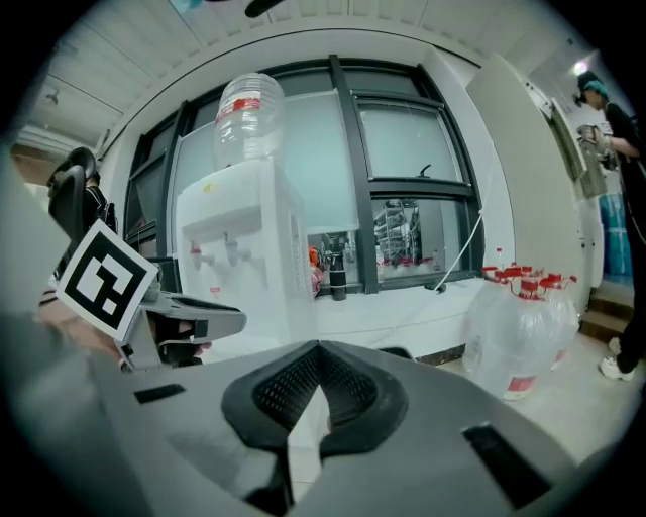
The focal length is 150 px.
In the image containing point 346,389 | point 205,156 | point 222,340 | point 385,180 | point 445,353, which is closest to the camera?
point 346,389

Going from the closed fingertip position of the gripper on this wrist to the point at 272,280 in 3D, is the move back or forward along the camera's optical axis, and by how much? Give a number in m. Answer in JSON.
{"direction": "forward", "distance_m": 0.165}

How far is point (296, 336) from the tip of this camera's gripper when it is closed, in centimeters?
24.1

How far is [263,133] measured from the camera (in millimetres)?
328

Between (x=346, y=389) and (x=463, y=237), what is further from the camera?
(x=463, y=237)

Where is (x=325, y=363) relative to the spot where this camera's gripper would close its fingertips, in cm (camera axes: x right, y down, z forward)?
(0.9, 1.7, -1.0)

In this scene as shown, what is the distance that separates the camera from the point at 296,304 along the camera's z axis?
0.342 meters

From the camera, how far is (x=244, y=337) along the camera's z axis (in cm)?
31.7

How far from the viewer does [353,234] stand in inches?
37.80

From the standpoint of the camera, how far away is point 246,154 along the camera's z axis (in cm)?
33.1

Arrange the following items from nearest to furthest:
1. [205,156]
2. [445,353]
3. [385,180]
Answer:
[445,353] → [385,180] → [205,156]

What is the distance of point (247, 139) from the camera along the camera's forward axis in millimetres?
318

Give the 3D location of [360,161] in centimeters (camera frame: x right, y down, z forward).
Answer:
(23.3, -63.6, 82.1)

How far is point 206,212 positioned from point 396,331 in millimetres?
784

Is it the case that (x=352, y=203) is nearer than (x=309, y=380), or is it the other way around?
(x=309, y=380)

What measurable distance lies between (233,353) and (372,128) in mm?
1403

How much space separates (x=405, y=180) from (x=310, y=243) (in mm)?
737

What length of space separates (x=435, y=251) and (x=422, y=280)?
1.100 feet

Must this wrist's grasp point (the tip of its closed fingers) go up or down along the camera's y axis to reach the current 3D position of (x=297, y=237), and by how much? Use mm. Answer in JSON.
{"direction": "up", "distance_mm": 123}

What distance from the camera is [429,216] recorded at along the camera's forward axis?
100.5cm

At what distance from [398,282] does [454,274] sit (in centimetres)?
47.3

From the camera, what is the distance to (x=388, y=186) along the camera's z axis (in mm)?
835

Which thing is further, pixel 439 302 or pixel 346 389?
pixel 439 302

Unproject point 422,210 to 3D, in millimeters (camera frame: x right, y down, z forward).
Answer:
(753, -406, 1000)

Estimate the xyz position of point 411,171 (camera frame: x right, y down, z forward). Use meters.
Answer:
(0.600, -0.632, 0.857)

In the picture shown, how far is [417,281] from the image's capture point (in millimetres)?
887

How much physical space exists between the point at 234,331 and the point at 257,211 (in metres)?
0.216
